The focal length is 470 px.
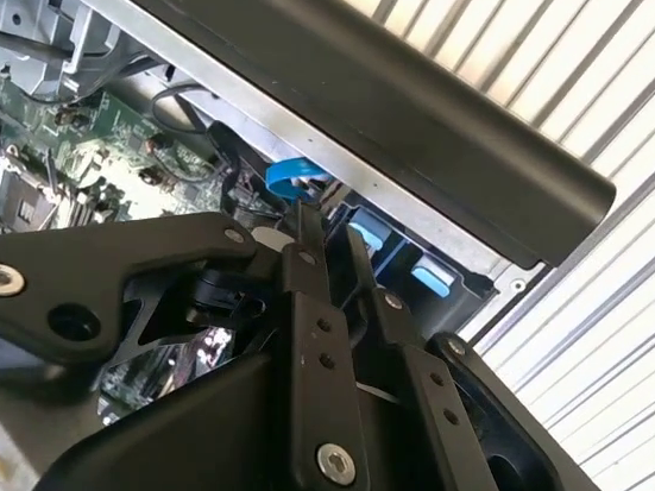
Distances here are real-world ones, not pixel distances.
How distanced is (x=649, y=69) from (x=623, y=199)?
7.7 centimetres

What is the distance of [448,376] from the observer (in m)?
0.099

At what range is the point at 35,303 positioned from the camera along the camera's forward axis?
6.6 cm

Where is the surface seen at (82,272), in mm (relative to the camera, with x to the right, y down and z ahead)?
(-40, 5, 76)

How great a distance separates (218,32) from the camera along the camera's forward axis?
0.535ft

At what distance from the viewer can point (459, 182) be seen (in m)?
0.159

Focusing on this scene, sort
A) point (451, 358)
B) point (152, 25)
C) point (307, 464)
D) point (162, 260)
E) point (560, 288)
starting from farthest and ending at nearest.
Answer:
1. point (560, 288)
2. point (152, 25)
3. point (451, 358)
4. point (162, 260)
5. point (307, 464)

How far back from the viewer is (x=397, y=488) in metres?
0.075

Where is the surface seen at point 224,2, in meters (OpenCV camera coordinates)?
(-0.035, -0.083, 0.159)

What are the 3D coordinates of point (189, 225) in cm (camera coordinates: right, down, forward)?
(-3.1, -0.5, 10.5)

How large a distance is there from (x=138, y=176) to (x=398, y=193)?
26.8 cm

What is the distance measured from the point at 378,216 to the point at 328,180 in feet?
0.080

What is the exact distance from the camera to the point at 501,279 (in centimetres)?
16.8

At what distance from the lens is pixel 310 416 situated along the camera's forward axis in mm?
70

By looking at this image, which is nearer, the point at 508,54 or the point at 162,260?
the point at 162,260

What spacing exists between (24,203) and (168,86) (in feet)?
0.810

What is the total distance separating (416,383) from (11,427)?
0.220 ft

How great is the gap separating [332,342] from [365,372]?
0.025 meters

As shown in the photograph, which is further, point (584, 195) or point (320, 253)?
point (584, 195)

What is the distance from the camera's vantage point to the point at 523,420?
10.2 centimetres

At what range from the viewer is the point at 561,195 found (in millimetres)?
155

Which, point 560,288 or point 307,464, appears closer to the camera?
point 307,464

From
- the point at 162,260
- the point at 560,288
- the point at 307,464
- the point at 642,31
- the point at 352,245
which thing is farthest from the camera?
the point at 560,288
